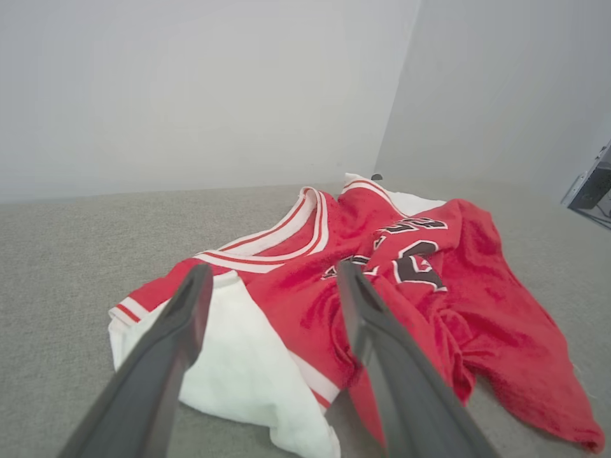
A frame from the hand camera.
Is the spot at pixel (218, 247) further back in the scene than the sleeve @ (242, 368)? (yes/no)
yes

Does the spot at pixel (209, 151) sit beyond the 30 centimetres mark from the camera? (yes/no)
yes

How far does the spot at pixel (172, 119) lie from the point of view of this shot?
51.5 centimetres

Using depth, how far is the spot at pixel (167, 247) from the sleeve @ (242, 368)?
18.0 centimetres

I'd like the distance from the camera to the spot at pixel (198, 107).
52.1 centimetres

